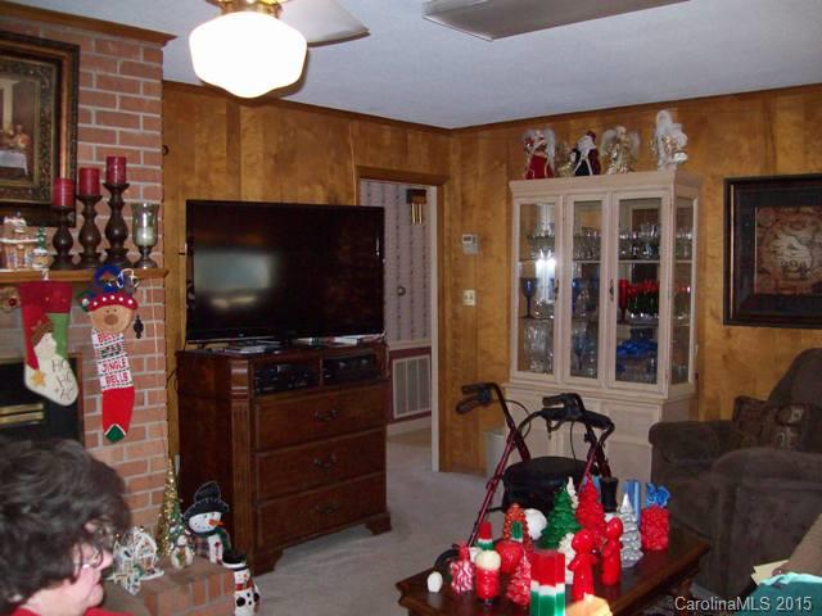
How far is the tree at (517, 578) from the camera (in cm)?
277.7
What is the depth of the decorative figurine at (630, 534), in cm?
302.6
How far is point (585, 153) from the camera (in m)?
5.003
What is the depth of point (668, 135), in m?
4.626
